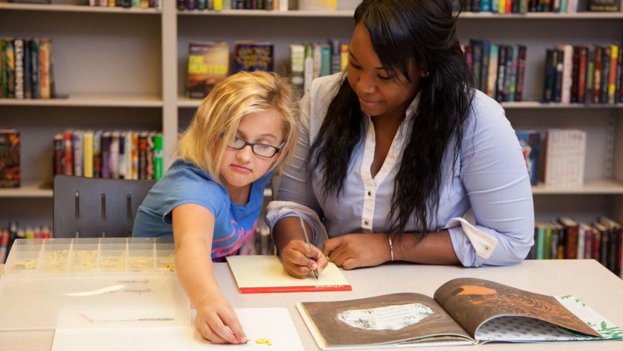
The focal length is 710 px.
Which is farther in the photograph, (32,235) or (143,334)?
(32,235)

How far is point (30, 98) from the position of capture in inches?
108

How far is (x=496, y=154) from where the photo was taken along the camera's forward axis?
1.45 m

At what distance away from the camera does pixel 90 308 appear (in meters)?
1.11

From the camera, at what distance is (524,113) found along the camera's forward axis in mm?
3176

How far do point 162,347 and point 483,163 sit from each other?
30.2 inches

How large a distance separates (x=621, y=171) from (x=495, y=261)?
1.98 metres

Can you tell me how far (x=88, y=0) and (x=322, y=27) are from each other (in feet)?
3.14

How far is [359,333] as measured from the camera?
3.52 ft

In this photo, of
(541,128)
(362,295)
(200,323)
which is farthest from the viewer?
(541,128)

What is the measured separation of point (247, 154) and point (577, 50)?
6.66ft

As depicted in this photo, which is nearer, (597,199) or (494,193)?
(494,193)

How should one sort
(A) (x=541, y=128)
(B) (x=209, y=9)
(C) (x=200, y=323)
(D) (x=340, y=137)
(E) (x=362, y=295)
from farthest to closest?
(A) (x=541, y=128) > (B) (x=209, y=9) > (D) (x=340, y=137) > (E) (x=362, y=295) > (C) (x=200, y=323)

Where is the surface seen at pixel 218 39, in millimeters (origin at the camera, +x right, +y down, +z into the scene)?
(-388, -569, 2984)

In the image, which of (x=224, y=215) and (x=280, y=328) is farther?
(x=224, y=215)

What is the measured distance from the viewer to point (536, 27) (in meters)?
3.09

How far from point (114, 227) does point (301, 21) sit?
162 cm

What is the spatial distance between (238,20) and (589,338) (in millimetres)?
2203

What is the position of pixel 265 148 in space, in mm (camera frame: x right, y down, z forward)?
(-89, -53, 1371)

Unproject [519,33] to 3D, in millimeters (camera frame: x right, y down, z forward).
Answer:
(900, -613, 3084)

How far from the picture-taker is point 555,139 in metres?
3.01

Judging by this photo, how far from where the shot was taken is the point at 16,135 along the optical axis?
278 cm

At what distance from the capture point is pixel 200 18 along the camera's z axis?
296 centimetres
